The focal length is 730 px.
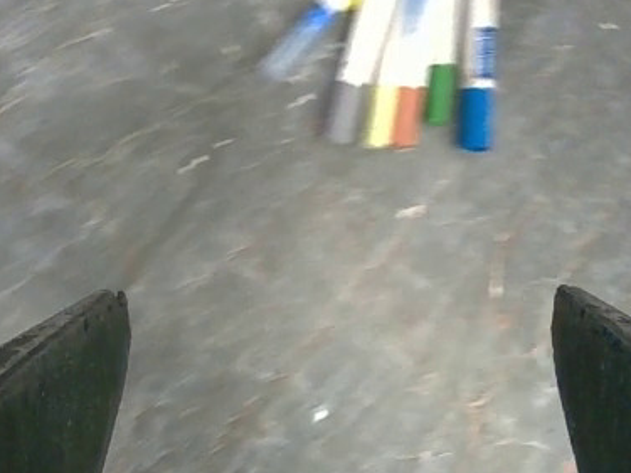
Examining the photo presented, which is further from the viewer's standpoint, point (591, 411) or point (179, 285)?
point (179, 285)

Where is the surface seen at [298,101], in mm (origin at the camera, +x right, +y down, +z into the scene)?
(-8, -66, 352)

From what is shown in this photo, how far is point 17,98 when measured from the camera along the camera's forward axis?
12.54 inches

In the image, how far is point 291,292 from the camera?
0.347 m

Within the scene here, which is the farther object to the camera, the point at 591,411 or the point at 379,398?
the point at 379,398

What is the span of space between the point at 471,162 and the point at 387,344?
104mm

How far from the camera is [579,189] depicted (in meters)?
0.392

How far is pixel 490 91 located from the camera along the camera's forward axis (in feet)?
1.203

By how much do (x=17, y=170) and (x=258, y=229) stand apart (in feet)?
0.354

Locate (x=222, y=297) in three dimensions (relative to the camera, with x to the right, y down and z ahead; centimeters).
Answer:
(-4.2, 2.8, 33.8)

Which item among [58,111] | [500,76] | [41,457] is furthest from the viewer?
[500,76]

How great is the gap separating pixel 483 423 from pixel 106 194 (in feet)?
0.708

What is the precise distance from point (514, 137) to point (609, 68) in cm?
7.7

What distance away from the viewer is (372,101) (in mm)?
355

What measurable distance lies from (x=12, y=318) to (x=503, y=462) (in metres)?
0.245

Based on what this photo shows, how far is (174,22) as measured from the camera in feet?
1.109

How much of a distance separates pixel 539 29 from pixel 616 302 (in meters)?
0.156

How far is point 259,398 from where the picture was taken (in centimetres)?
34.0

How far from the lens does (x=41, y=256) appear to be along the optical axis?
1.044 feet

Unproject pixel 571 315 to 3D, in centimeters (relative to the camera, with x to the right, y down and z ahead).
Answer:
(4.7, 1.4, 13.2)

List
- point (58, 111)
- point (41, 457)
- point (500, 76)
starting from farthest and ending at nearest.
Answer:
point (500, 76), point (58, 111), point (41, 457)

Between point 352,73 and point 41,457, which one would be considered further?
point 352,73

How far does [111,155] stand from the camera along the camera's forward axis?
0.328 meters
